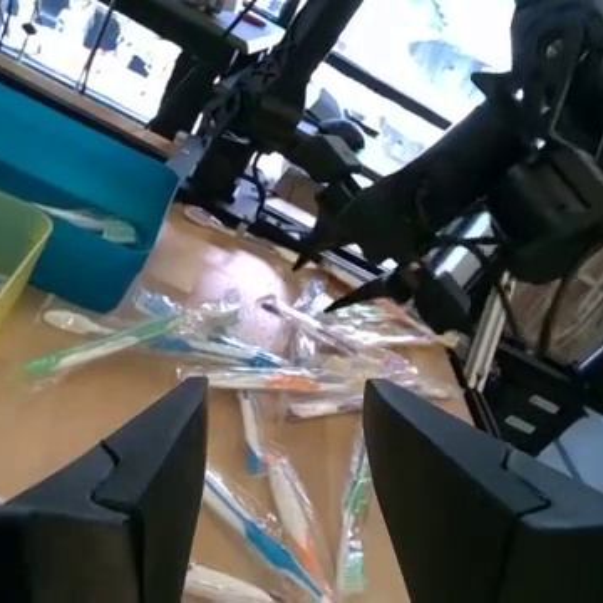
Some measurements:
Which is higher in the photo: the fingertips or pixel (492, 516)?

In the photo, the fingertips appear higher than pixel (492, 516).

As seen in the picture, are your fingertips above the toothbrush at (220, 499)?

Yes.

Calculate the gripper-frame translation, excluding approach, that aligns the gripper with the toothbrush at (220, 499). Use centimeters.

1.9 cm to the left and 16.5 cm down, then it's aligned.

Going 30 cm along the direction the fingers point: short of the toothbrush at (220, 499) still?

no

